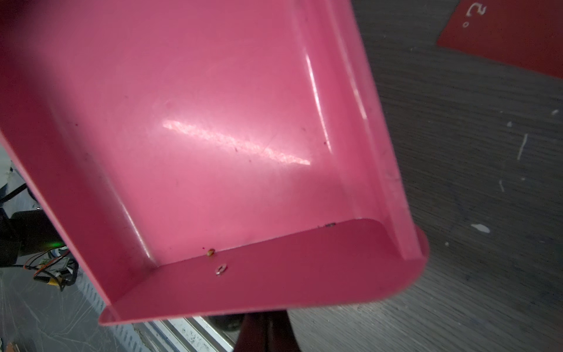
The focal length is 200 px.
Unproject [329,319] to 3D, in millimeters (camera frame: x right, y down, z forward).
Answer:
(51, 119, 177)

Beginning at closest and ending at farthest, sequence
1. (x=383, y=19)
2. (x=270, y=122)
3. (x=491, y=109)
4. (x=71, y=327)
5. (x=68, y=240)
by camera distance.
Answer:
(x=270, y=122)
(x=68, y=240)
(x=491, y=109)
(x=383, y=19)
(x=71, y=327)

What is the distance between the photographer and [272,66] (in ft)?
0.28

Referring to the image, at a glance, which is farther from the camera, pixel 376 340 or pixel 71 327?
pixel 71 327

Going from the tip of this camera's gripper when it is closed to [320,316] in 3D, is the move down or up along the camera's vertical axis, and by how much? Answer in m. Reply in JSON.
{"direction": "down", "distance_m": 0.069}

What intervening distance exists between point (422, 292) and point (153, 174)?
20.6 cm

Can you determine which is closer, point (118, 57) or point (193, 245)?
point (118, 57)

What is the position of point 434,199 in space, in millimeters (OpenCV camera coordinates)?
(121, 15, 147)

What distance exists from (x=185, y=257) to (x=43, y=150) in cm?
9.9

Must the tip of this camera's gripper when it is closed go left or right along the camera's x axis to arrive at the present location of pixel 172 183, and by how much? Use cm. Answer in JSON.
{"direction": "left", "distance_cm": 5.9}

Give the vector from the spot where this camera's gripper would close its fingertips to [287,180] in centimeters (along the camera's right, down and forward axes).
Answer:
(0.7, -4.9, 0.3)

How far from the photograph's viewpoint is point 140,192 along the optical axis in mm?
125

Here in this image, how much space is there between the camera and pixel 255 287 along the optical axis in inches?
3.28

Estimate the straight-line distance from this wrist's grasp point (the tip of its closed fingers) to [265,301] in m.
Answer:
0.02

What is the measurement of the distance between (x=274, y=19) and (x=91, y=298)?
449 millimetres

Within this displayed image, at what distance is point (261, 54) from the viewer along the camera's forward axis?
8.4cm

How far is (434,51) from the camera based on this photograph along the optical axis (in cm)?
14.8

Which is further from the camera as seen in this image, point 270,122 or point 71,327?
point 71,327

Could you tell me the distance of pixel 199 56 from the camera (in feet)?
0.30

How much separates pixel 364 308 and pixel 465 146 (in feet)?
0.46

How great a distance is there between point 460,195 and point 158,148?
20.4 cm

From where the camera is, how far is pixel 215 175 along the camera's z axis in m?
0.11

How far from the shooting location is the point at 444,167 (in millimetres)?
145

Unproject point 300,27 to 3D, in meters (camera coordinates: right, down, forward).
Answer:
(0.011, -0.055, 0.078)

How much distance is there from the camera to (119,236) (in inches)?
5.11

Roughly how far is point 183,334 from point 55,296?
1.031ft

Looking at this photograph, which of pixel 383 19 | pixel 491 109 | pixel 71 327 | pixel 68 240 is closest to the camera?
pixel 68 240
